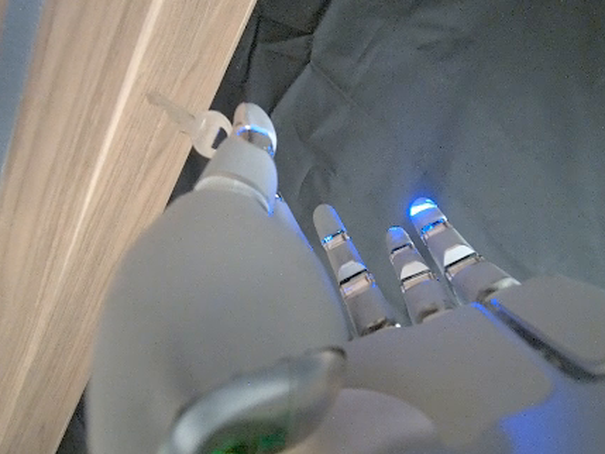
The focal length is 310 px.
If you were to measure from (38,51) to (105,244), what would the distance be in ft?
0.778

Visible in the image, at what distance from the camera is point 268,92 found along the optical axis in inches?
20.07

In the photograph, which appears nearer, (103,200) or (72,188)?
(72,188)

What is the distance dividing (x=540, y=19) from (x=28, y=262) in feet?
2.278

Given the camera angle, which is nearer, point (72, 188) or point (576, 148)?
point (72, 188)

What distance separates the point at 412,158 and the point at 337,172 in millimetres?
124

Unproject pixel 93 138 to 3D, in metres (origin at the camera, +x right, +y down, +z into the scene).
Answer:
(-0.179, -0.069, 0.288)

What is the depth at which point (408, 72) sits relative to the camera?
49.1 centimetres

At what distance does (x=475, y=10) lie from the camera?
1.538 ft

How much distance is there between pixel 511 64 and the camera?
477 millimetres

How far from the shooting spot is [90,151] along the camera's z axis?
0.961 feet

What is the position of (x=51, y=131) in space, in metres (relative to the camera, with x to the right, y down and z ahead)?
(-0.182, -0.063, 0.245)

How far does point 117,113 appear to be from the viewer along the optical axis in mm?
298

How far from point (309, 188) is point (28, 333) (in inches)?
15.49

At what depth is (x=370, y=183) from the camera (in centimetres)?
52.2

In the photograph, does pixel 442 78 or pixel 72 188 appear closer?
pixel 72 188

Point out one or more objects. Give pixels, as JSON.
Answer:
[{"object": "small pale key", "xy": [189, 117]}]

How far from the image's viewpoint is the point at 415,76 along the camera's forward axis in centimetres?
49.1
